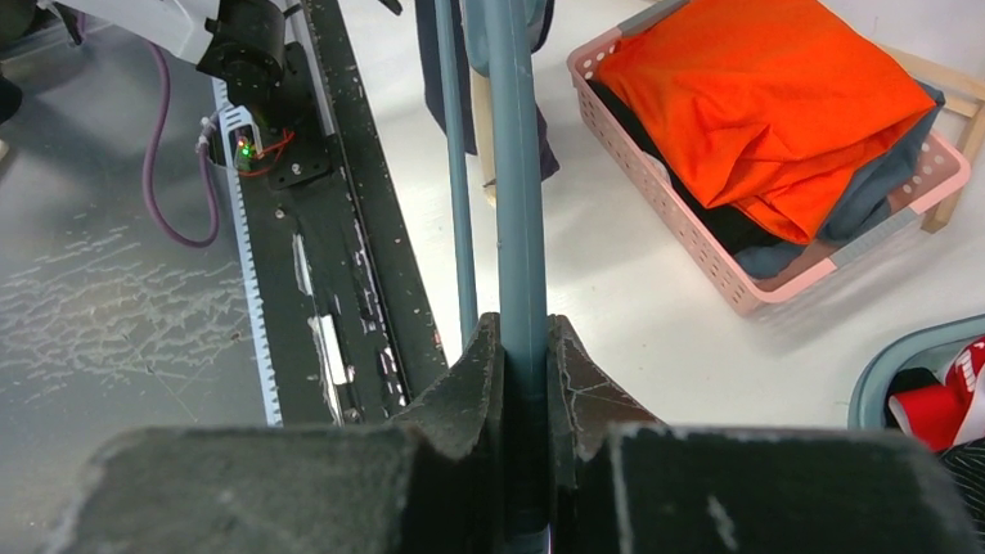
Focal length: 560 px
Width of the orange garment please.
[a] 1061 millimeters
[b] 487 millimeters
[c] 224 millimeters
[c] 224 millimeters
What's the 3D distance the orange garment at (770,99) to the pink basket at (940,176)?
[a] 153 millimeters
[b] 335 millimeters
[a] 153 millimeters
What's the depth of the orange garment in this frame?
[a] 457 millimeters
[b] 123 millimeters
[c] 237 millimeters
[a] 457 millimeters
